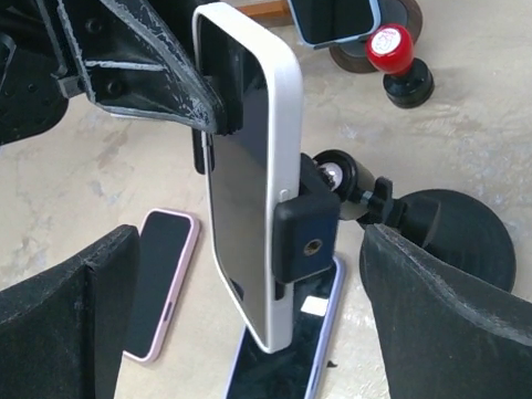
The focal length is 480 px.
Query: If this photo were printed on thin paper and viewed through the back against a light, would the edge-on phone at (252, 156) appear to the right or left of the red knob?
Result: Right.
Query: Measuring how far the edge-on phone is from the red knob, with the tape's end hooked on the red knob, which way does the tape run across the photo: left or right?
Result: Left.
Query: If this photo were flipped upside down, would the edge-on phone appear below the red knob?
Result: No.
Query: If the true camera distance of the edge-on phone were mistakenly recorded as the distance of the red knob, would the recorded value for the red knob be too low or too high?
Result: Too low.
Query: Does the edge-on phone fail to be nearer the lens than the red knob?
Result: No.
